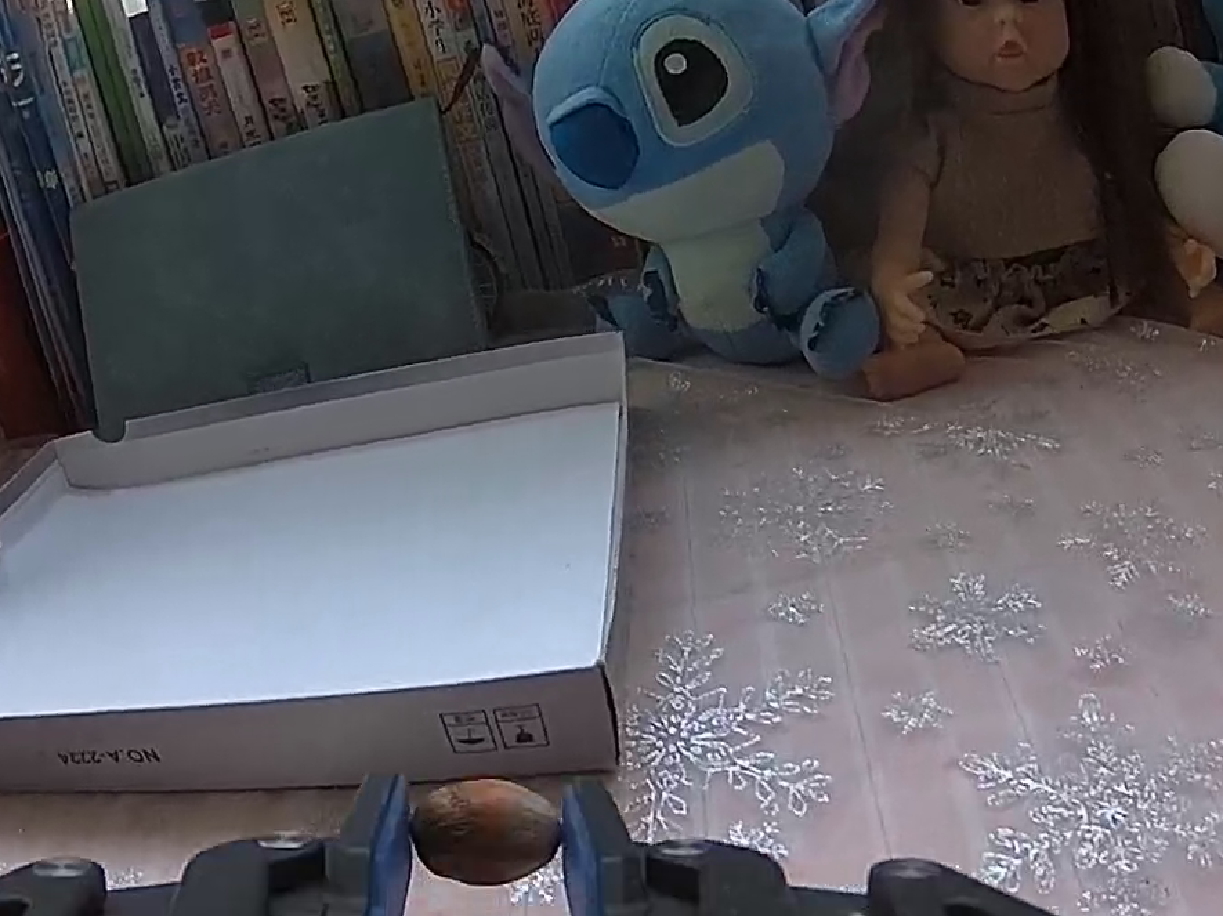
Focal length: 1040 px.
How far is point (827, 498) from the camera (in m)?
0.35
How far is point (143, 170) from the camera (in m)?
0.55
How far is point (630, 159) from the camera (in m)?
0.40
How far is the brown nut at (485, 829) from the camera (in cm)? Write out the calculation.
Actual span ≈ 1.4 cm
Edge pixels: (485, 779), (485, 884)
Span in the image = 884 - 779 = 105 px
Depth = focal length * actual span / span in the image = 1040 * 1.4 / 105 = 13.9 cm
